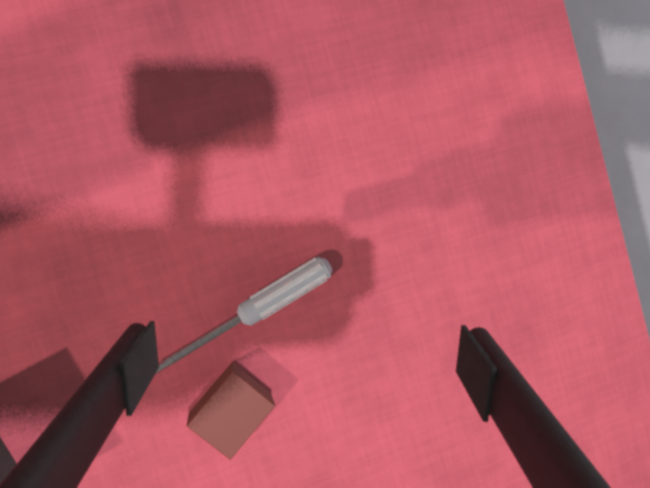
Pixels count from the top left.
The block at x=231, y=411 is positioned to the gripper's left.
The along-axis distance from the fingertips to the block at x=231, y=411 works out to 75 mm.
For the arm to point straight at the block at x=231, y=411, its up/down shift in the gripper's own frame is 81 mm down.
Relative to my fingers, the screwdriver at x=264, y=303 is on my left.
Of pixel x=351, y=304 and pixel x=54, y=265, the manipulator's fingertips sit nearer to pixel x=351, y=304.
Counting only the direction the gripper points, the screwdriver at x=264, y=303 is ahead of the jaw tips by 98 mm.
